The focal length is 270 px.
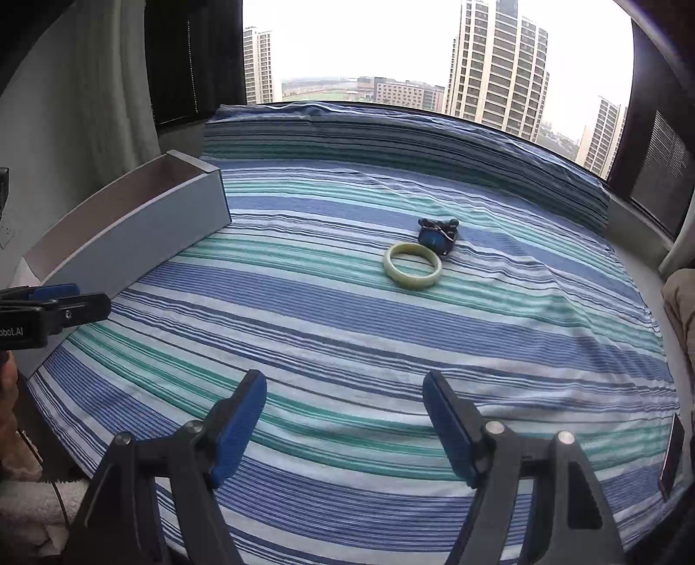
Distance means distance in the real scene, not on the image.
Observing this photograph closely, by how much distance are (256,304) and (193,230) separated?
18.4 cm

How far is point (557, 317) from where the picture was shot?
0.28m

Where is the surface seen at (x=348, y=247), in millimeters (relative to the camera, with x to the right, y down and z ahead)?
(6, -71, 359)

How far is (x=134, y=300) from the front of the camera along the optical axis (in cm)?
28.6

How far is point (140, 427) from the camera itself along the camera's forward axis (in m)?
0.18

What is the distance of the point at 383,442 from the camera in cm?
19.4

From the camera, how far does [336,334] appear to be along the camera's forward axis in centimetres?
26.6

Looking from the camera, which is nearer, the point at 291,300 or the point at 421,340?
the point at 421,340

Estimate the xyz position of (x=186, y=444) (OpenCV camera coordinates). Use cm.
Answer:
(-4.8, 4.4, 6.2)

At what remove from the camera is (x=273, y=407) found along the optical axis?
0.21 metres

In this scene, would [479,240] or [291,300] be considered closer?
[291,300]

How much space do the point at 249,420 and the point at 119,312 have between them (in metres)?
0.33

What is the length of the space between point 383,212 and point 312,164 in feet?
0.87

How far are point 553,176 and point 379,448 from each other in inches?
28.01

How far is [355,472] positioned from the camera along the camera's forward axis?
0.584 ft

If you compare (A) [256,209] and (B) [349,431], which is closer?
(B) [349,431]

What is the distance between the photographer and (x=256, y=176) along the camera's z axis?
53.0 cm

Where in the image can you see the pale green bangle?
(413,265)
